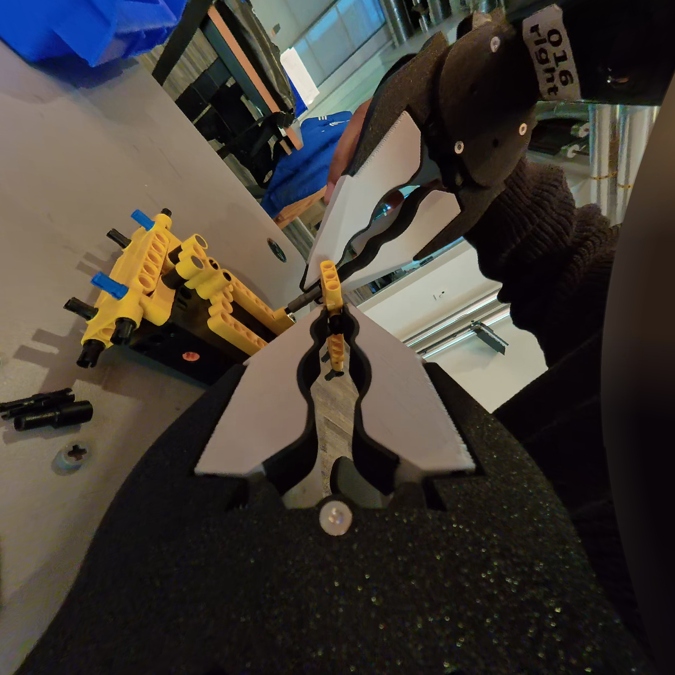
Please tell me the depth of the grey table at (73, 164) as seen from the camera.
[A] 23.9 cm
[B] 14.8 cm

[B]

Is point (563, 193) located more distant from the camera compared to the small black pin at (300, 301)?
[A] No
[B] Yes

[B]

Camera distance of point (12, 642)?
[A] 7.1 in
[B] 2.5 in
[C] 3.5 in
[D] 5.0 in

[B]

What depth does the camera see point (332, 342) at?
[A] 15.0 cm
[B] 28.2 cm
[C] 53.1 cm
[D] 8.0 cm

[A]

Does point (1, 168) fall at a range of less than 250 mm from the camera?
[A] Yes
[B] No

[A]

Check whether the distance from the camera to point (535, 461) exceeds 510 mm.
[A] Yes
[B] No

[B]

